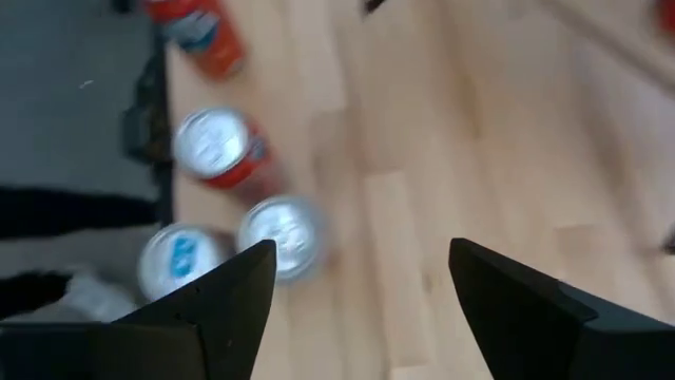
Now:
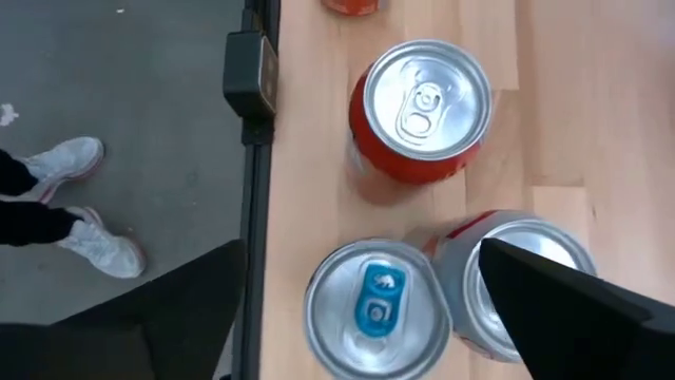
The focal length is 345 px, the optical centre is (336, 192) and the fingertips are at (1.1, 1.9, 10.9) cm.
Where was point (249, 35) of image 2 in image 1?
[134, 115]
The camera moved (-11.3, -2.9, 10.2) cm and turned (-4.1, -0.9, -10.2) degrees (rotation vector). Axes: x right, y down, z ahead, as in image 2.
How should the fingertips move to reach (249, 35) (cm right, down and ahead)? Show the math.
In image 1: (134, 115)
Lens distortion: small
Without the rotation = (134, 115) rotated by (4.1, 0.9, 10.2) degrees = (156, 55)
Parallax in x = 156 - 249 = -93 px
Pixels from centre = 156 - 336 = -180 px
Depth = (focal length * move right - pixels from centre * move ahead) / parallax = (345 * (-11.3) - (-180) * 10.2) / (-93) = (-3898.5 - (-1836)) / (-93) = -2062.5 / (-93) = 22.2 cm
Right of the camera = (x - centre x) * depth / focal length = (249 - 336) * 22.2 / 345 = -5.6 cm
Down from the camera = (y - centre y) * depth / focal length = (35 - 192) * 22.2 / 345 = -10.1 cm
Offset = (right, down, depth) - fingertips = (-5.6, -10.1, 22.2) - (1.1, 1.9, 10.9) = (-6.7, -12.0, 11.3) cm
Would closing now pinch that exact spot? no
